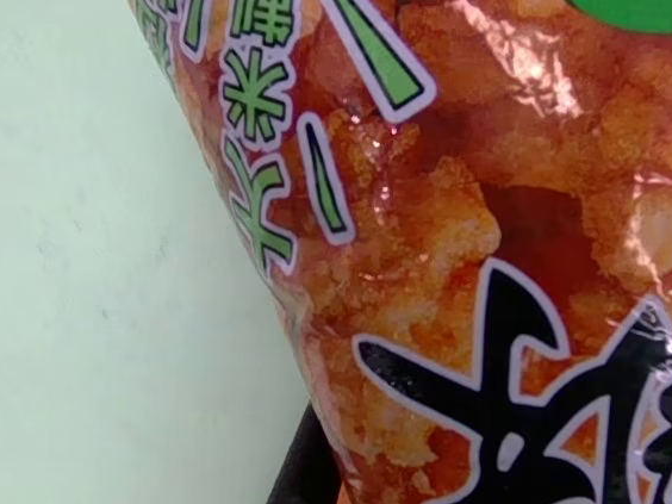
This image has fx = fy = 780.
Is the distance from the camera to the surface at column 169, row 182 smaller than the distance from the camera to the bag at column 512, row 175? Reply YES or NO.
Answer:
NO
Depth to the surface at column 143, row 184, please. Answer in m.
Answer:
0.249 metres
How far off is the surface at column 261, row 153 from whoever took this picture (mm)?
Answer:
64 millimetres
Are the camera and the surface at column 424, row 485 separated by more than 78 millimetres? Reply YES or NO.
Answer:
NO
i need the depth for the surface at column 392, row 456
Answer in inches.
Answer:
2.5 inches
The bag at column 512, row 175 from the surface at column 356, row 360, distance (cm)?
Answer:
2.0 centimetres
